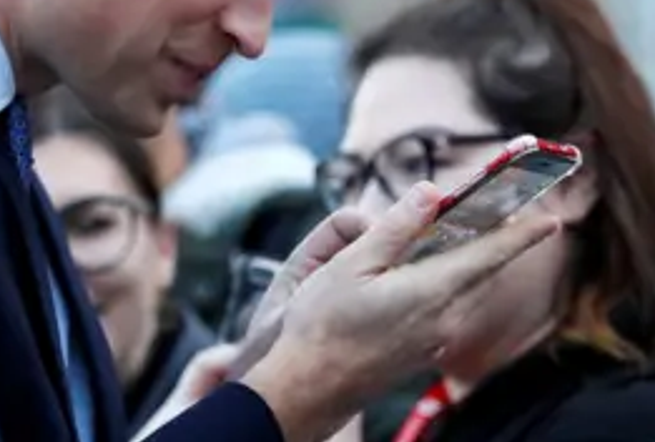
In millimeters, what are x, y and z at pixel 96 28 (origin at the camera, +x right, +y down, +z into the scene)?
(-220, -183, 5806)

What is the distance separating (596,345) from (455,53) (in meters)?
0.48

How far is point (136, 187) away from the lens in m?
10.0

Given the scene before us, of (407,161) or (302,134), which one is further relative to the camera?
(302,134)

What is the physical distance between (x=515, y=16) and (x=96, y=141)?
1.94 meters

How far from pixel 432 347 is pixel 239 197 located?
5.50 metres

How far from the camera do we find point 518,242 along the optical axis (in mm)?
5741

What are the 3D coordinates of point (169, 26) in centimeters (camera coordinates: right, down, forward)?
(-15, -19, 582)

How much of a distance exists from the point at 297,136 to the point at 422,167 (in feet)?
17.5

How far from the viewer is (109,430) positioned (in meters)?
6.32

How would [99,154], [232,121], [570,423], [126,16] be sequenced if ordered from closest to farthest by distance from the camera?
[126,16] → [570,423] → [99,154] → [232,121]

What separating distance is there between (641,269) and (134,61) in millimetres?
2222

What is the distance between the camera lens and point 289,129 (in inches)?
500

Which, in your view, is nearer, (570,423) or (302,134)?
(570,423)

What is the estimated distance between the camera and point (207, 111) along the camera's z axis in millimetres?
13470

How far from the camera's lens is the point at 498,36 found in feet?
26.6

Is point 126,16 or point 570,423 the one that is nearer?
point 126,16

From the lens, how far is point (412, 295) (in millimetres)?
5602

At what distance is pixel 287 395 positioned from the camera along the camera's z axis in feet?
18.3

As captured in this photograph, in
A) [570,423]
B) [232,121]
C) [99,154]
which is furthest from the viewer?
[232,121]

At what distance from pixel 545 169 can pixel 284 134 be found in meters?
6.31

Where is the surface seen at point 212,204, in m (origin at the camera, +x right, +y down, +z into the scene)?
(-0.21, -0.03, 11.24)

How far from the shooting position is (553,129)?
8013mm
